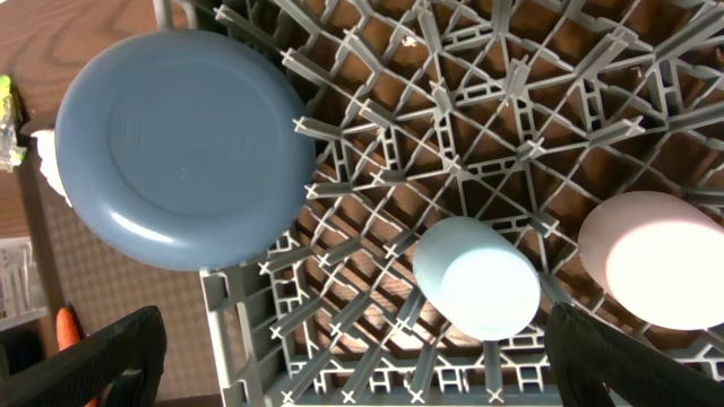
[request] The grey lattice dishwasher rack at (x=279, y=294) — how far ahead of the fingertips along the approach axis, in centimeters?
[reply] 23.6 cm
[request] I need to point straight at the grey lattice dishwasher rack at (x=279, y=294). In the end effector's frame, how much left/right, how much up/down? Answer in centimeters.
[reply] Left 8.3 cm; down 17.6 cm
